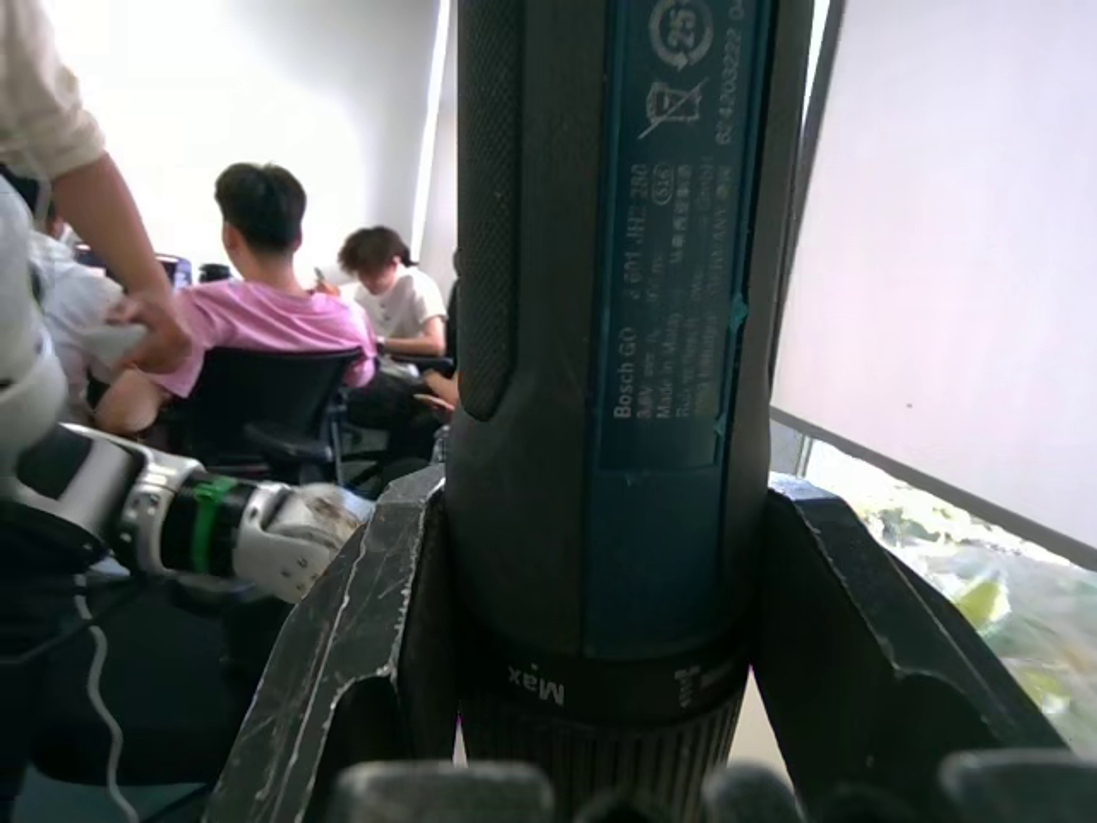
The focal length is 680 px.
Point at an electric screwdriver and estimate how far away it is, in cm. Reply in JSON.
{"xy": [629, 129], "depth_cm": 5.9}
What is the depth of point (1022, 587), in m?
0.590
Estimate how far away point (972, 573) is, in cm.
59.7
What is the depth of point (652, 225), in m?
0.060
